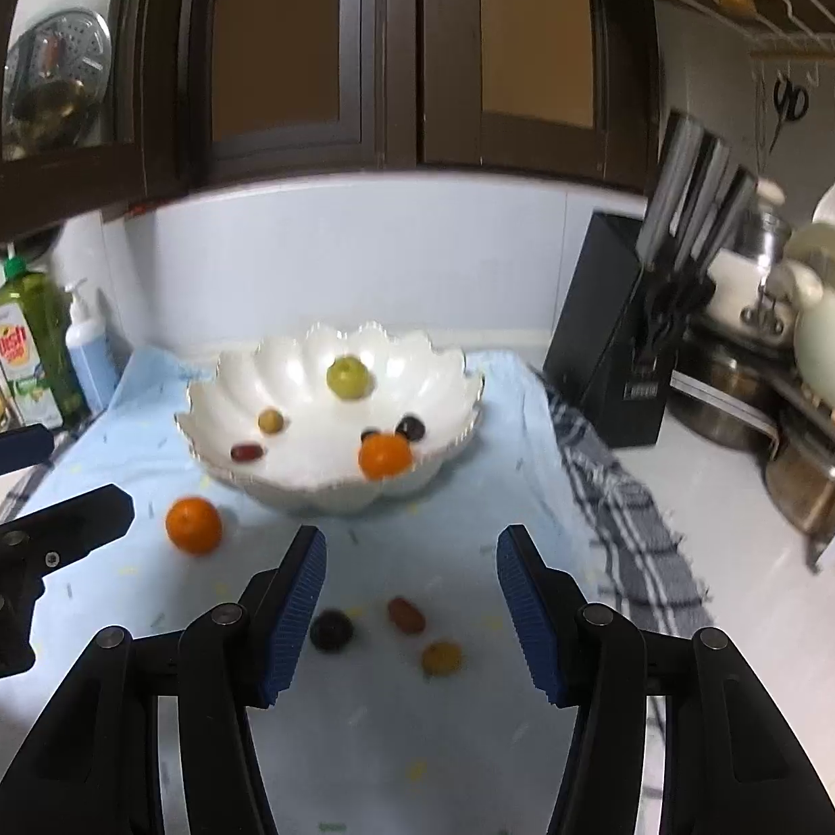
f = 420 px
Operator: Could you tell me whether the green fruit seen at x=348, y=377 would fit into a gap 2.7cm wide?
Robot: no
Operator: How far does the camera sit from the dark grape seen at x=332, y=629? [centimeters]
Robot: 22.3cm
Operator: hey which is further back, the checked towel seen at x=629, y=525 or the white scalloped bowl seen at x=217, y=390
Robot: the white scalloped bowl
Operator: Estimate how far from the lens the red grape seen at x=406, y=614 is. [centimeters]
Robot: 24.2cm
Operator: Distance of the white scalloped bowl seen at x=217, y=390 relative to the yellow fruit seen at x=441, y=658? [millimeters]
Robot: 336mm
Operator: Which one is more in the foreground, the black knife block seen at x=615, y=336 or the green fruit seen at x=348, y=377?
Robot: the black knife block
